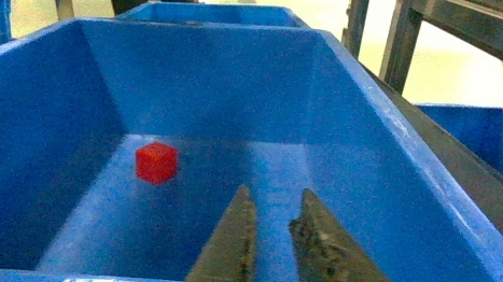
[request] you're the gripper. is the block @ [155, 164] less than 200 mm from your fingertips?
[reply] no
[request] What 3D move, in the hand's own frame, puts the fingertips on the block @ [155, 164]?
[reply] 112 mm to the left, 246 mm down, 323 mm forward
